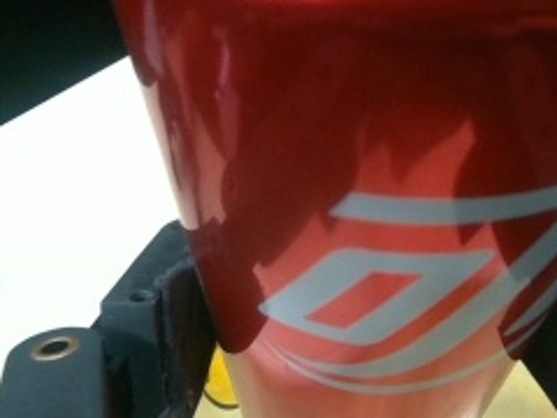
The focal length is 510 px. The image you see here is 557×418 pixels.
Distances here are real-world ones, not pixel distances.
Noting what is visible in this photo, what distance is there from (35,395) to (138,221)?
1.066ft

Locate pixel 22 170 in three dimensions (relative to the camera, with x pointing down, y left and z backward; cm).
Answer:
(-3.2, 21.1, -43.1)

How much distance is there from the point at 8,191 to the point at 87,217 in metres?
0.08

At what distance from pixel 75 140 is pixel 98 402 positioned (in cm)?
42.7

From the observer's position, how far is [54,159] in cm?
43.6

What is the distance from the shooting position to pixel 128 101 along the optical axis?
0.48 metres

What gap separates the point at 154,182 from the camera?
1.311ft

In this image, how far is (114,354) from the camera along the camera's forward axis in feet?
0.24

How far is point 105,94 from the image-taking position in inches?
19.28

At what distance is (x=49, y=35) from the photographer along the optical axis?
3.453 ft

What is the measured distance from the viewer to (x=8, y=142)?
459 mm

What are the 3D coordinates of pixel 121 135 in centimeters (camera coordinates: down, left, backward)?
(-6.3, 13.4, -44.4)

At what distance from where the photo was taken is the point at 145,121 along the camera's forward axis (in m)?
0.45

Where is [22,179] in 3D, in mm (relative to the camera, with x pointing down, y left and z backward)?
(-24, 207, -424)

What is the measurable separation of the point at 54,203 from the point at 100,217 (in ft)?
0.15

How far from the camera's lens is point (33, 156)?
441 millimetres
